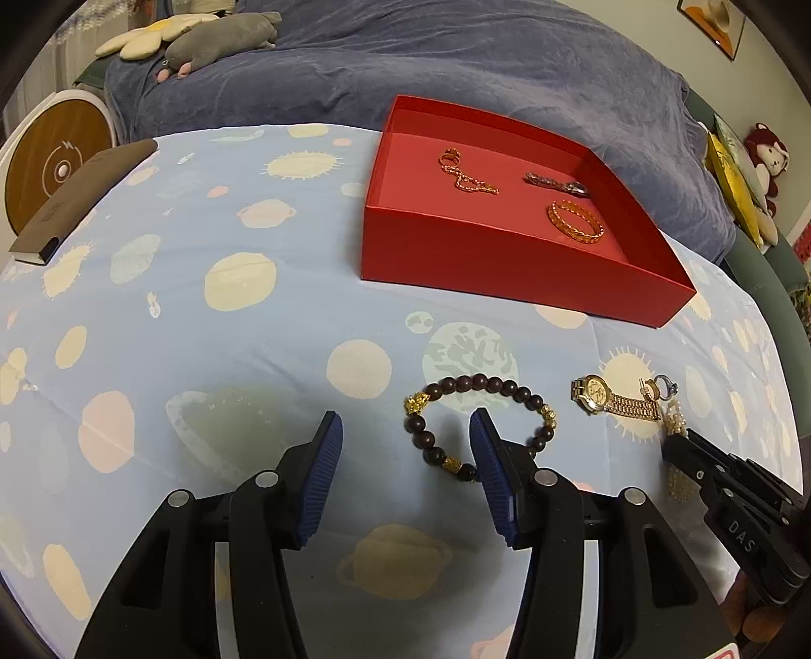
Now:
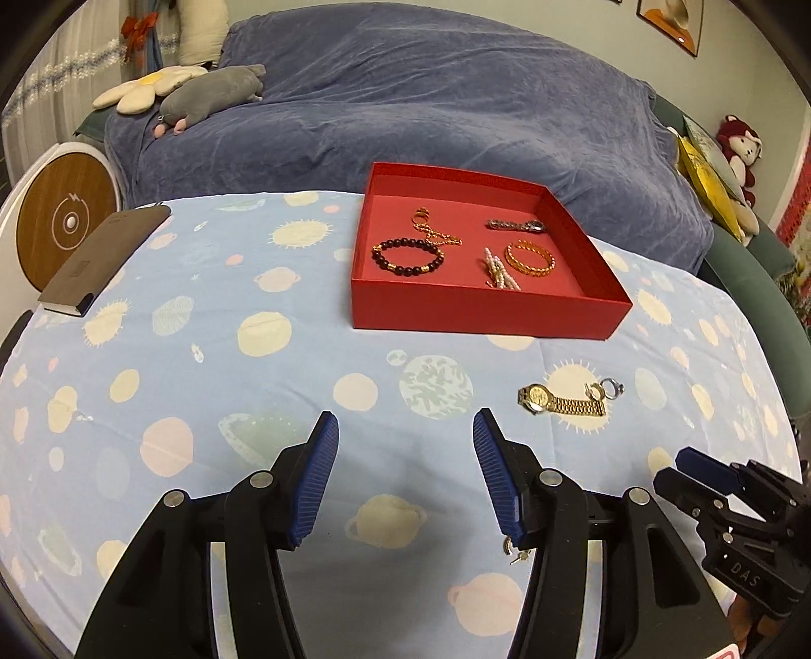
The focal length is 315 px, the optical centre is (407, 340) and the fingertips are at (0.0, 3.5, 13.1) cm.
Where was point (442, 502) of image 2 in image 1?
[472, 535]
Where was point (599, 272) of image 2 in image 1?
[655, 248]
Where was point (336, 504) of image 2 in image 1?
[328, 536]
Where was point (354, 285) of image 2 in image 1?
[369, 218]
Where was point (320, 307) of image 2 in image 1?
[318, 250]
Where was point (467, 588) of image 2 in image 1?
[493, 642]
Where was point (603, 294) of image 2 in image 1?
[662, 273]
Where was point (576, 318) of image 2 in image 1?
[636, 295]
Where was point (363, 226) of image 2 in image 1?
[380, 160]
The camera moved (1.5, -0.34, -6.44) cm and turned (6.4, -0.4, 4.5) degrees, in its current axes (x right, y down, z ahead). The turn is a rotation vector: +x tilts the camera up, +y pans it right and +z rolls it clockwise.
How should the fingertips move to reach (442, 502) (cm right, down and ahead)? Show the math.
In image 1: (472, 535)
Lens distortion: too large to triangulate
Depth by eye ≈ 16.6 cm
Right of the camera ≈ 2.0 cm
Down from the camera ≈ 9.5 cm
From the fingertips = (right, down, depth) − fingertips = (2.0, 9.5, 16.6) − (0.0, 3.5, 13.1) = (2.0, 6.0, 3.5) cm
Would closing now pinch that exact spot? no
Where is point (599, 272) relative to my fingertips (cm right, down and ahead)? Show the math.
In image 1: (655, 248)
Lens distortion: too large to triangulate
Depth by eye ≈ 27.2 cm
Right of the camera ≈ 19.6 cm
Down from the camera ≈ -6.9 cm
From the fingertips = (right, down, depth) − fingertips = (19.6, -6.9, 27.2) − (0.0, 3.5, 13.1) = (19.6, -10.4, 14.1) cm
Would closing now pinch that exact spot? no
